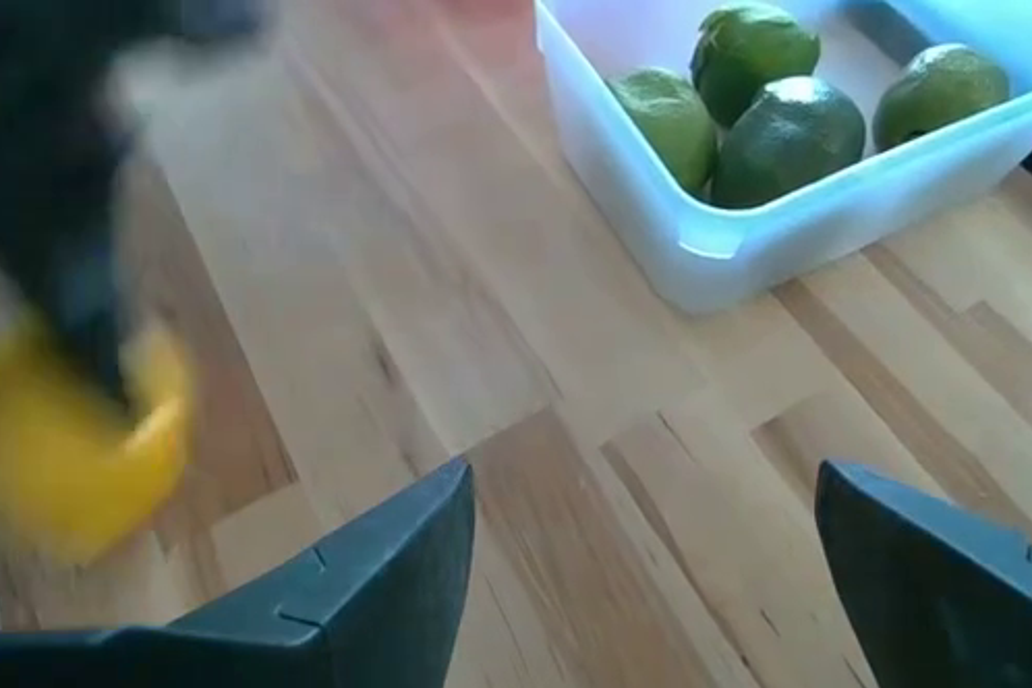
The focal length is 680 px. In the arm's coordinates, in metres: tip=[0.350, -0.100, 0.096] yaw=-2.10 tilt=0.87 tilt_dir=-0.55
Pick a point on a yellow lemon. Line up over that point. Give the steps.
Yellow lemon: at (77, 469)
Spot straight below the gripper: (620, 611)
Error right in the image ≈ -0.146 m
Error up in the image ≈ 0.027 m
Image right, in the arm's axes = (cos(yaw), sin(yaw)) = (cos(-2.10), sin(-2.10)) = (-0.505, -0.863)
Image up, in the arm's axes = (-sin(yaw), cos(yaw)) = (0.863, -0.505)
Move = error right * image right + error up * image up = -0.146 * (-0.505, -0.863) + 0.027 * (0.863, -0.505) = (0.097, 0.112) m
Target = tip + move = (0.350, -0.100) + (0.097, 0.112) = (0.447, 0.012) m
Distance to move = sqrt(0.097^2 + 0.112^2) = 0.148 m
Lined up already (within 0.02 m)? 0.148 >= 0.02, so no
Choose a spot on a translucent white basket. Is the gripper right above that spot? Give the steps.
Translucent white basket: at (713, 251)
Spot straight below the gripper: (620, 611)
Error right in the image ≈ 0.026 m
Error up in the image ≈ 0.094 m
Image right, in the arm's axes = (cos(yaw), sin(yaw)) = (cos(-2.10), sin(-2.10)) = (-0.505, -0.863)
Image up, in the arm's axes = (-sin(yaw), cos(yaw)) = (0.863, -0.505)
Move = error right * image right + error up * image up = 0.026 * (-0.505, -0.863) + 0.094 * (0.863, -0.505) = (0.068, -0.070) m
Target = tip + move = (0.350, -0.100) + (0.068, -0.070) = (0.418, -0.170) m
Distance to move = sqrt(0.068^2 + (-0.070)^2) = 0.098 m
Lined up (within 0.02 m)? 0.098 >= 0.02, so no
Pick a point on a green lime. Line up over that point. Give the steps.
Green lime: at (755, 50)
Spot straight below the gripper: (620, 611)
Error right in the image ≈ 0.054 m
Error up in the image ≈ 0.203 m
Image right, in the arm's axes = (cos(yaw), sin(yaw)) = (cos(-2.10), sin(-2.10)) = (-0.505, -0.863)
Image up, in the arm's axes = (-sin(yaw), cos(yaw)) = (0.863, -0.505)
Move = error right * image right + error up * image up = 0.054 * (-0.505, -0.863) + 0.203 * (0.863, -0.505) = (0.148, -0.149) m
Target = tip + move = (0.350, -0.100) + (0.148, -0.149) = (0.498, -0.249) m
Distance to move = sqrt(0.148^2 + (-0.149)^2) = 0.210 m
Lined up already (within 0.02 m)? 0.210 >= 0.02, so no
